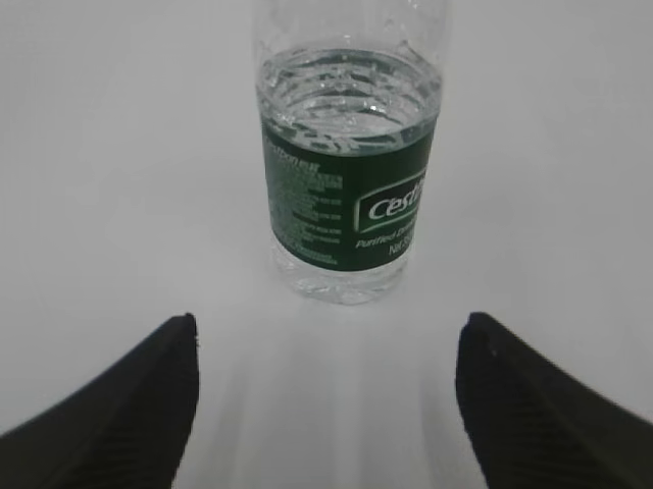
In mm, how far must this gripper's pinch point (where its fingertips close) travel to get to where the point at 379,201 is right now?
57

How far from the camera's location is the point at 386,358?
0.190m

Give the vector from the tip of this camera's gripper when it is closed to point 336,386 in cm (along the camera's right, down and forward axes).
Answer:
(0.4, 3.3, 6.1)

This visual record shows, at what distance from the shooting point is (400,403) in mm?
178

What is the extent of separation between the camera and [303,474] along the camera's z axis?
0.531 ft

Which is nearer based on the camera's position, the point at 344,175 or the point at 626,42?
the point at 344,175

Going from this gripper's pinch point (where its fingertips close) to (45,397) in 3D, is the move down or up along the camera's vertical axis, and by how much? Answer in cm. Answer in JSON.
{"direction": "down", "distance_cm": 3.6}

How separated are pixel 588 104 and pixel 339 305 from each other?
0.212 m

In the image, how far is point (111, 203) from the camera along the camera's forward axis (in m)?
0.249

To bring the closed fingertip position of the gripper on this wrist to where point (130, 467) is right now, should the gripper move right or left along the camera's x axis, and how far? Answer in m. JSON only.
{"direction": "left", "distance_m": 0.031}

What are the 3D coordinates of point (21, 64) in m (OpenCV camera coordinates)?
(-0.208, -0.110, 0.342)

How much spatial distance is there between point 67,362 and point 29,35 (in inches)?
11.49

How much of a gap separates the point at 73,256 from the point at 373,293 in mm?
135

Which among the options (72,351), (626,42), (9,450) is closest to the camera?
(9,450)

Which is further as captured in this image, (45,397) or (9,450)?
(45,397)

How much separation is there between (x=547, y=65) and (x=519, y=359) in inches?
11.81

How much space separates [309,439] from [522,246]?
12.8cm

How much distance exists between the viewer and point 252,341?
19.5 centimetres

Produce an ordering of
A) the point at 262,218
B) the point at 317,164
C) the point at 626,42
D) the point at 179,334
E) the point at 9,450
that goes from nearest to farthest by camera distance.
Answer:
1. the point at 9,450
2. the point at 179,334
3. the point at 317,164
4. the point at 262,218
5. the point at 626,42

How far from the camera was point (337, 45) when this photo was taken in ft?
0.466

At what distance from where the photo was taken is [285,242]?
18.9 cm

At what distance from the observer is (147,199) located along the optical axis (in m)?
0.251

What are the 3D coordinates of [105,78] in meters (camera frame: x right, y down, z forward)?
(-0.146, -0.097, 0.330)

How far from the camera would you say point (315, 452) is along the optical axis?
0.166 m

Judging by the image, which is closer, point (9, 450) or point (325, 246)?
point (9, 450)

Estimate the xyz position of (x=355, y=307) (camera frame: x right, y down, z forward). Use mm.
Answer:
(11, 33, 206)

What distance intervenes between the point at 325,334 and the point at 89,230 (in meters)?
0.125
